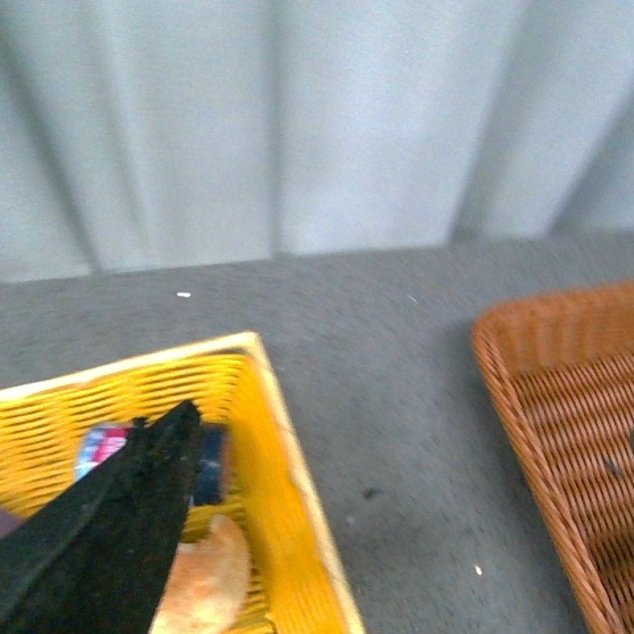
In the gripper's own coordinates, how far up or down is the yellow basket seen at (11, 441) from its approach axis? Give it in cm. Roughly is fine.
14 centimetres down

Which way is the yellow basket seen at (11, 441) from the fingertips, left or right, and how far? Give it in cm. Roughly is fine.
21 centimetres to the left

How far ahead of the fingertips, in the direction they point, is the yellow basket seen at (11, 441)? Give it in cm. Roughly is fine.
15 centimetres

